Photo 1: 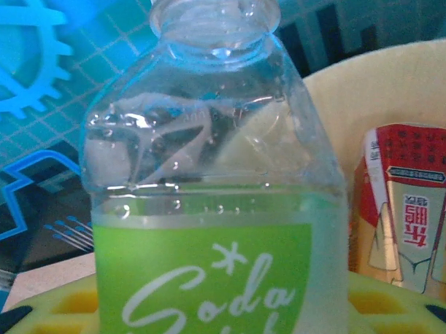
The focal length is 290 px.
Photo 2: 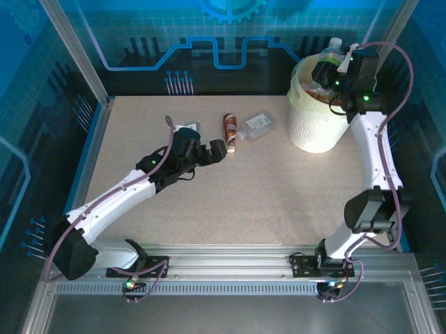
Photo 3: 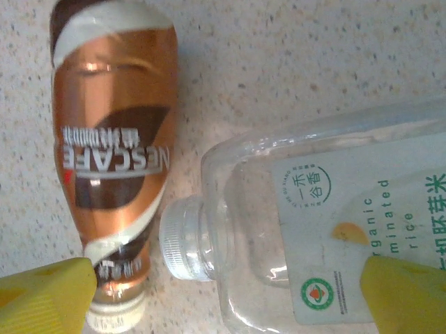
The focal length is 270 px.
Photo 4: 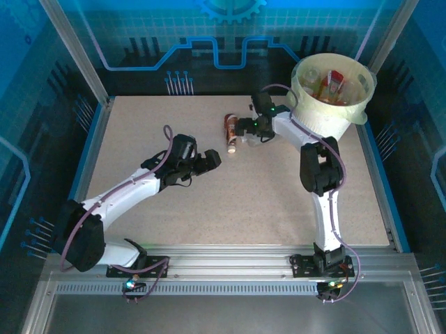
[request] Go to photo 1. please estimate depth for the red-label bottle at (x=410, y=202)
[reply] 19.2 cm
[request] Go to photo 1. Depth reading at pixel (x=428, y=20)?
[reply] 31.6 cm
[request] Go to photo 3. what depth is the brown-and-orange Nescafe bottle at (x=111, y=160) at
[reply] 11.9 cm
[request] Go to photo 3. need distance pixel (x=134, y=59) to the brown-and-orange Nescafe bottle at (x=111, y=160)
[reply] 4.5 cm
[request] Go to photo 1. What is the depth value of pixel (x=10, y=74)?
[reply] 35.4 cm
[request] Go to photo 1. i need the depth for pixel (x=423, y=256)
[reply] 17.9 cm
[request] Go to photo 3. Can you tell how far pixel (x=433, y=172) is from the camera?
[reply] 8.6 cm
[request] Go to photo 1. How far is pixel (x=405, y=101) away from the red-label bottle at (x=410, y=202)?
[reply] 10.1 cm
